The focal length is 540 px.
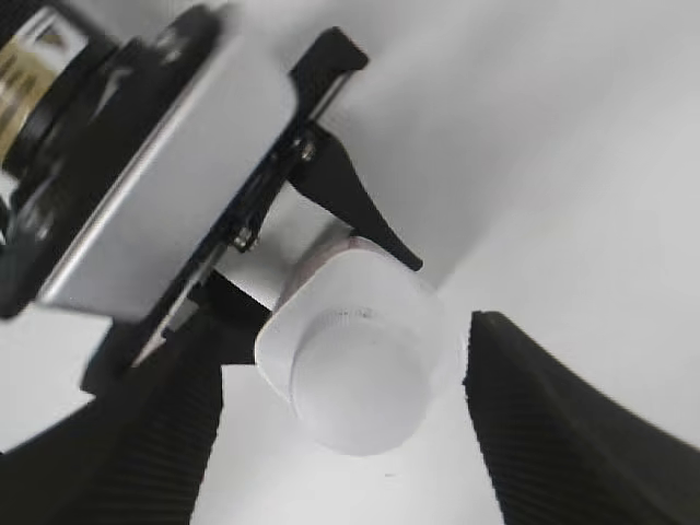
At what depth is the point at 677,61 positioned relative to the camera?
9.40 inches

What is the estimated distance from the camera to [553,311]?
26.2 centimetres

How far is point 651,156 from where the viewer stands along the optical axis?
24.7 cm

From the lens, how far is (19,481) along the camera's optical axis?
0.063m

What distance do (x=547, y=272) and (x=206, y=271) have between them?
158mm

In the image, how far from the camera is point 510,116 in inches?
9.68

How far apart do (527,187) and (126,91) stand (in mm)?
191

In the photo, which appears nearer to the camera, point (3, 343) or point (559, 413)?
point (559, 413)

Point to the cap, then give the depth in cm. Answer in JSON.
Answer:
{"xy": [356, 388], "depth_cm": 13.9}

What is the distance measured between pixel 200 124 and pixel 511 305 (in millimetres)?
197

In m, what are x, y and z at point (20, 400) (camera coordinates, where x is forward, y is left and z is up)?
(0.284, 0.174, -0.083)

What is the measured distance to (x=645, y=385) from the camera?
266mm

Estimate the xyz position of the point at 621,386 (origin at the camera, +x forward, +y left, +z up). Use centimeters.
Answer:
(26.7, -13.3, -7.1)

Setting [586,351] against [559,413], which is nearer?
[559,413]

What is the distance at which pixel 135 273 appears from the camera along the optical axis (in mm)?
113

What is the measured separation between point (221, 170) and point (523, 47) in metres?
0.179

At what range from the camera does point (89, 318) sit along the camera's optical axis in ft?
0.895

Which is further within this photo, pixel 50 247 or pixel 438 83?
pixel 438 83
